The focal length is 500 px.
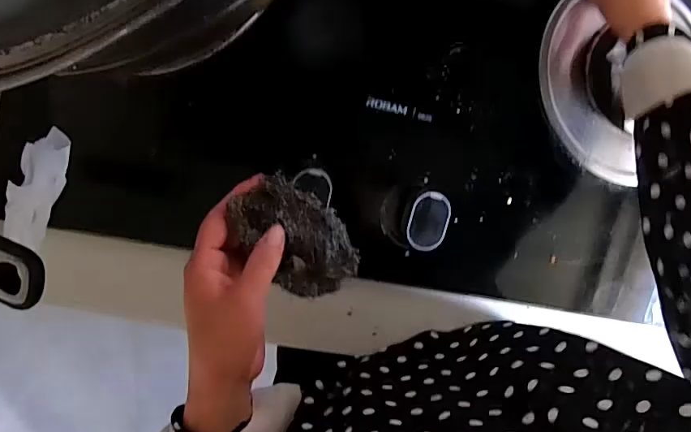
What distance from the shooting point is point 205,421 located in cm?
29.4

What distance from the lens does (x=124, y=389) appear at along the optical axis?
1.332m

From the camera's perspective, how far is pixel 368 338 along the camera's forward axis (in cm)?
45.9

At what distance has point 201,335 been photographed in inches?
11.67

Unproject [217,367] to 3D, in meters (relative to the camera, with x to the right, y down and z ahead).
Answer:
(-0.083, 0.090, 0.295)

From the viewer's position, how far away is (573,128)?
44.5cm

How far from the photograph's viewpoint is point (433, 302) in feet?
1.496

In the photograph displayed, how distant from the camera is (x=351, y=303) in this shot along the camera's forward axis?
0.456 metres

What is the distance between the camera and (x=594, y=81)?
0.409 m

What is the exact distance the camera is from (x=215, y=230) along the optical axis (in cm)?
31.5
